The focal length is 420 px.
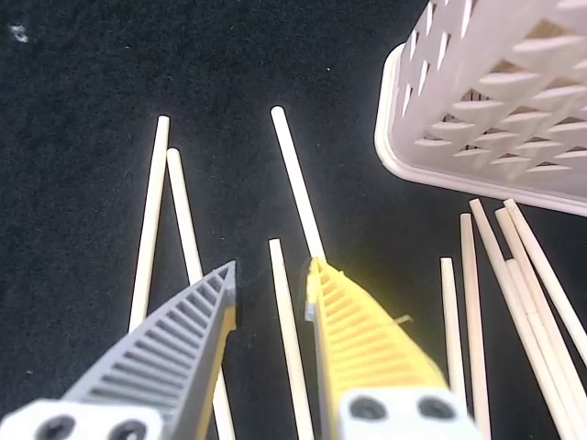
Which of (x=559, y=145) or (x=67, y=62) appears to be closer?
(x=559, y=145)

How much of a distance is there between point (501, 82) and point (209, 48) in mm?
130

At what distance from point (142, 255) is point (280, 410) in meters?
0.081

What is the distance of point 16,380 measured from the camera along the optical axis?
155 millimetres

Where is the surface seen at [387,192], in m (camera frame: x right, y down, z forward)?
(0.046, -0.010, 0.186)

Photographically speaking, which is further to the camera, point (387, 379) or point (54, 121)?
point (54, 121)

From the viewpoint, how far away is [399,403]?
2.98 inches

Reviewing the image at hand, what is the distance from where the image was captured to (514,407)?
0.169m

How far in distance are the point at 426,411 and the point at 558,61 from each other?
0.092 meters

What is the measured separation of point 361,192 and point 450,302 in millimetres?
60

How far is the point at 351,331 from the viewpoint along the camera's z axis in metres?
0.103

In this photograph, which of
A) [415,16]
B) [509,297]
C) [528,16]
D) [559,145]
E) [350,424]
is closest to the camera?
[350,424]

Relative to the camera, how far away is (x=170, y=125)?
0.185 meters

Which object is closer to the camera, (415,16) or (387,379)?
(387,379)

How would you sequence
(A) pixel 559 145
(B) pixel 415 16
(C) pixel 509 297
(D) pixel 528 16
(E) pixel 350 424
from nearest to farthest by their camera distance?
(E) pixel 350 424 → (D) pixel 528 16 → (A) pixel 559 145 → (C) pixel 509 297 → (B) pixel 415 16

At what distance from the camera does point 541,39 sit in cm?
10.3

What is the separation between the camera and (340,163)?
18.7 centimetres

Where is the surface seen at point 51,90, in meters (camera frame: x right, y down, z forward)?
(-0.102, -0.055, 0.185)

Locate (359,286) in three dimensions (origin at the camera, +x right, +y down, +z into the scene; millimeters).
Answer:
(32, 30, 174)

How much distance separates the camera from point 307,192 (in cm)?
18.2

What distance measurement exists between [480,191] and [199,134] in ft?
0.414

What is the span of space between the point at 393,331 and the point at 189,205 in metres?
0.106

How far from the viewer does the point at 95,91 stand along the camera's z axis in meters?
0.186
